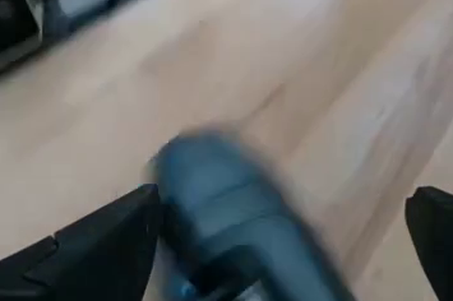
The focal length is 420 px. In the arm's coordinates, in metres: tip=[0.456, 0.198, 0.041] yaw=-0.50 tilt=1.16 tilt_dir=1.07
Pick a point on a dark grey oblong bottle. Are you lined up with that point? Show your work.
Dark grey oblong bottle: at (240, 262)
Spot straight below the gripper: (282, 201)
Gap right in the image ≈ -0.011 m
Gap up in the image ≈ -0.019 m
Image right, in the arm's axes = (cos(yaw), sin(yaw)) = (cos(-0.50), sin(-0.50)) = (0.878, -0.479)
Image up, in the arm's axes = (-sin(yaw), cos(yaw)) = (0.479, 0.878)
Move = gap right · image right + gap up · image up = -0.011 · (0.878, -0.479) + (-0.019) · (0.479, 0.878) = (-0.019, -0.011) m
New position = tip + move = (0.456, 0.198) + (-0.019, -0.011) = (0.437, 0.187) m
Distance to move = √((-0.019)² + (-0.011)²) = 0.022 m
Lined up (within 0.02 m)? 0.022 ≥ 0.02, so no
